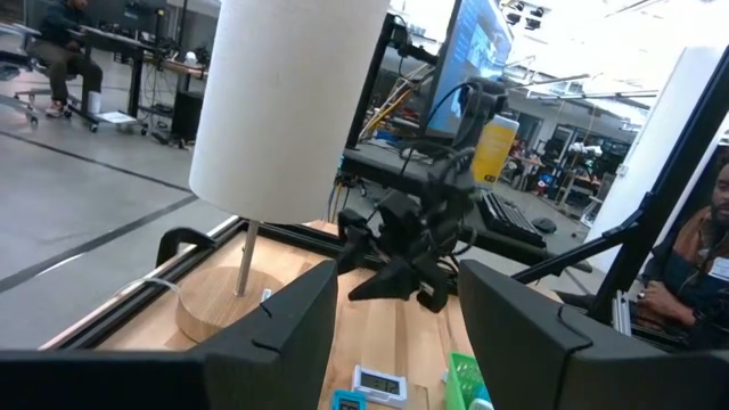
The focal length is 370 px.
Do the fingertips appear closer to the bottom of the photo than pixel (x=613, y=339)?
No.

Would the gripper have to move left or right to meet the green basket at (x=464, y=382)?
I'd say right.

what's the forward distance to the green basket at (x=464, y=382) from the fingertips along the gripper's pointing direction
23.4 cm.

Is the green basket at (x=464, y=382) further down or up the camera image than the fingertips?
In the camera image, the green basket at (x=464, y=382) appears further down.

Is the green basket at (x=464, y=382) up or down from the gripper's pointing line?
The gripper should go down.

